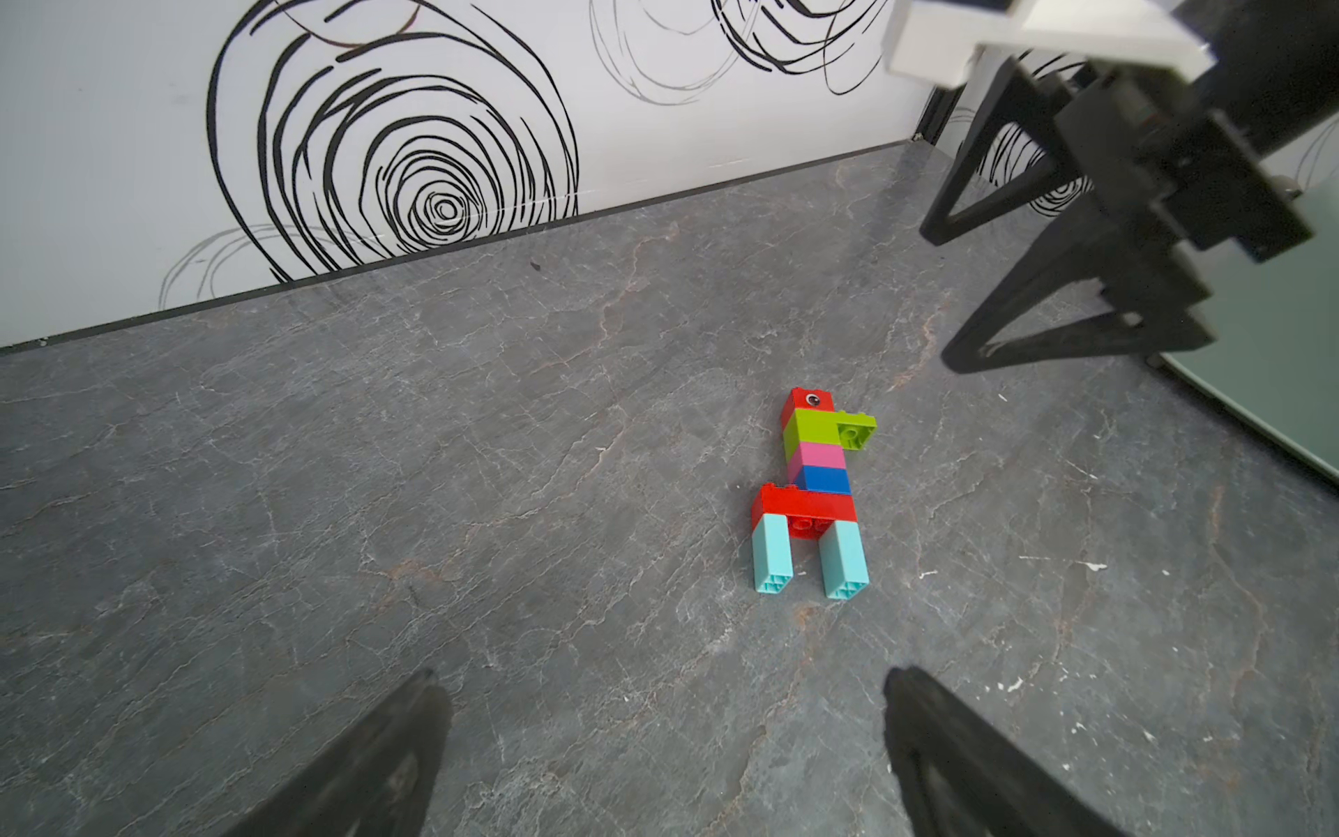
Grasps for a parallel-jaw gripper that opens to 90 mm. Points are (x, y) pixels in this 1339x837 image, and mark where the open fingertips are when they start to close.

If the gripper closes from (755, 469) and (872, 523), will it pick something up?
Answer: Yes

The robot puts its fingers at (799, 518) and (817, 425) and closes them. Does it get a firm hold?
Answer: No

